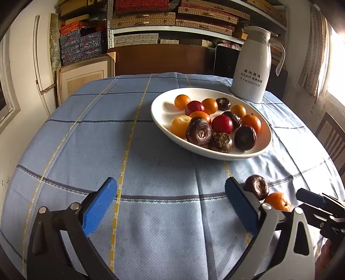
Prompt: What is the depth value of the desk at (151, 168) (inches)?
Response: 7.4 inches

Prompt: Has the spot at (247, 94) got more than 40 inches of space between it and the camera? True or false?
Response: False

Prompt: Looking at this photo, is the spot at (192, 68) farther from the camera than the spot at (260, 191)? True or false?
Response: True

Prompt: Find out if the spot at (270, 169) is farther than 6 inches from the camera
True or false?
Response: True

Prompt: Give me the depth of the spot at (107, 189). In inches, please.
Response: 3.6 inches

